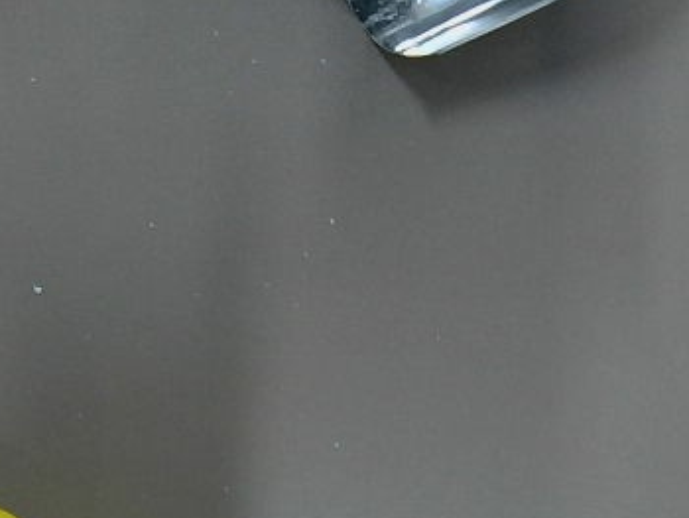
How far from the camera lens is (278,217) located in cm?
35.9

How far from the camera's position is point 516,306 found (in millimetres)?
352

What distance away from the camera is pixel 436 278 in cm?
35.4

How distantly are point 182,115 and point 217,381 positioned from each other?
4.16 inches

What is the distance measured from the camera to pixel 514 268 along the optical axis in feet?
1.160

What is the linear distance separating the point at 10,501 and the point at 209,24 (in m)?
0.203

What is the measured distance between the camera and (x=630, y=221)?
0.353 meters

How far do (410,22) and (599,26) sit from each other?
7.5 centimetres

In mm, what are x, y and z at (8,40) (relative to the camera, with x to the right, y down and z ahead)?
(-133, -86, 369)

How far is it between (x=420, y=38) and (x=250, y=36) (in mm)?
68

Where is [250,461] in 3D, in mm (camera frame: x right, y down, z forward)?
(-37, 79, 351)

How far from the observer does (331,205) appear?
1.176ft

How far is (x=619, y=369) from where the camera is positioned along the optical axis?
34.9 centimetres

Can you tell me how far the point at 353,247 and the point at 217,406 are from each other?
0.269 ft

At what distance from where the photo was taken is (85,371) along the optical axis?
35.7cm

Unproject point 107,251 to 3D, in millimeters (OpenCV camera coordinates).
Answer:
(-93, -3, 360)

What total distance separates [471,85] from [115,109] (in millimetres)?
140

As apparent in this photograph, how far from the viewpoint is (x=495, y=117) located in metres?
0.359
